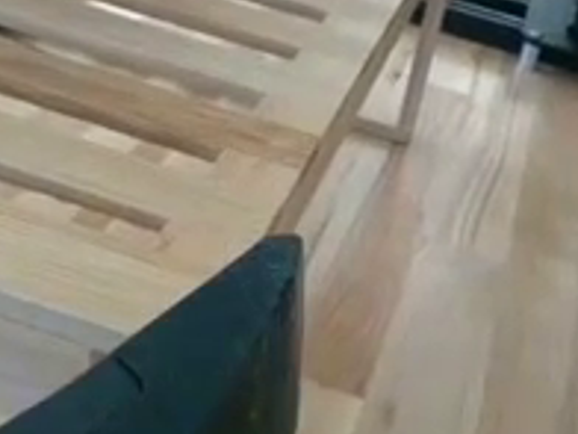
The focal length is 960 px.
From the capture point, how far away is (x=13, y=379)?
15.7 centimetres

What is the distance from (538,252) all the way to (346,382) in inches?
5.67

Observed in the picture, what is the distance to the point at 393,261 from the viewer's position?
44.8cm

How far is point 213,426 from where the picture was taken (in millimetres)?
67

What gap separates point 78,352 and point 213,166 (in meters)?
0.05

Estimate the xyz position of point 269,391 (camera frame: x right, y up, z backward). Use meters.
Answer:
(-0.001, -0.015, -0.086)

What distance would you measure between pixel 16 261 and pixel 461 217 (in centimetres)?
35.9

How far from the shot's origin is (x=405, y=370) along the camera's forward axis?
1.279 feet

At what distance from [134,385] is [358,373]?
0.32 meters

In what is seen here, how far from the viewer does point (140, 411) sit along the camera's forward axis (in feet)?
0.22

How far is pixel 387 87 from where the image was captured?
1.924 ft

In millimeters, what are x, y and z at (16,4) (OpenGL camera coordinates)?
(-62, 49, -221)

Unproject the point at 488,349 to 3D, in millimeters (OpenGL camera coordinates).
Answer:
(85, -56, -407)

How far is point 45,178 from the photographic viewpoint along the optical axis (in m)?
0.17

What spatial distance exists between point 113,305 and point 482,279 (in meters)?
0.32

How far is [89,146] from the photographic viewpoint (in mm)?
183

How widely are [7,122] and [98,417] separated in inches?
5.05

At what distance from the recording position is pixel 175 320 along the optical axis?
0.08 metres
